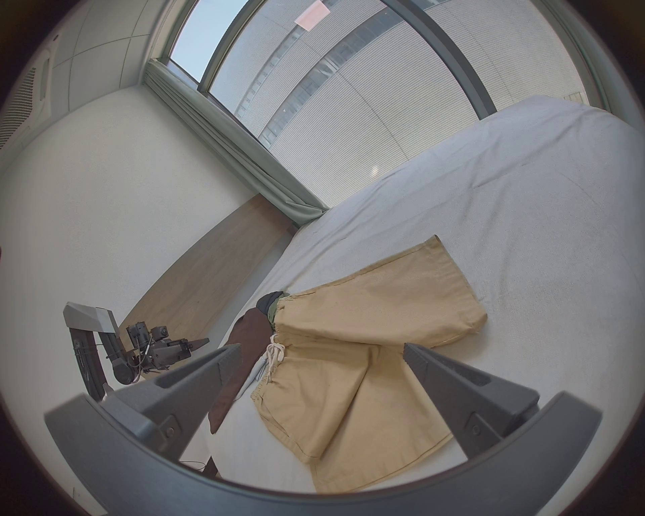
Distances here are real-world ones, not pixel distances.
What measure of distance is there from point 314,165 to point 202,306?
1.21 meters

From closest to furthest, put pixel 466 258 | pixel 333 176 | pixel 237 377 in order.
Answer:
pixel 466 258 → pixel 237 377 → pixel 333 176

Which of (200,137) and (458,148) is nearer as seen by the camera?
(458,148)

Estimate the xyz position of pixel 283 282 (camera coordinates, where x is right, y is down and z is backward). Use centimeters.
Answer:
(-17.2, 10.8, -77.7)

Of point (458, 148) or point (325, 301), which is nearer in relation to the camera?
point (325, 301)

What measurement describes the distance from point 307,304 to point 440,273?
304 millimetres

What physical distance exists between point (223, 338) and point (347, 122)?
1507 mm

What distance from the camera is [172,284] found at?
774mm

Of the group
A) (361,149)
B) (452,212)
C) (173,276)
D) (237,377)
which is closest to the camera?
(452,212)

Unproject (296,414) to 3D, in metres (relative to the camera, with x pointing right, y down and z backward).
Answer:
(-0.044, 0.274, -0.240)

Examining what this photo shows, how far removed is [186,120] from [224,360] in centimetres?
190.6

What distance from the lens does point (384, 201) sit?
0.67 m

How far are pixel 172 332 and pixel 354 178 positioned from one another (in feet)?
4.88

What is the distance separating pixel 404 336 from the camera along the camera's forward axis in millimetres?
190

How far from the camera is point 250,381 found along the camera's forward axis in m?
0.40

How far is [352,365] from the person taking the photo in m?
0.24

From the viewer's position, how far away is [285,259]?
1.06 m

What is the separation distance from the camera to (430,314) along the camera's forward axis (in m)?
0.21

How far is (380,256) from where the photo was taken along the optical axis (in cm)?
42.6

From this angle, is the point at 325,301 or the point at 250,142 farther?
the point at 250,142

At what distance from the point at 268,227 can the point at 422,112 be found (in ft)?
4.40

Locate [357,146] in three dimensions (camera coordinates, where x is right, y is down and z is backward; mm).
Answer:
(243, -753, -1041)

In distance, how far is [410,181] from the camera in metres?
0.64
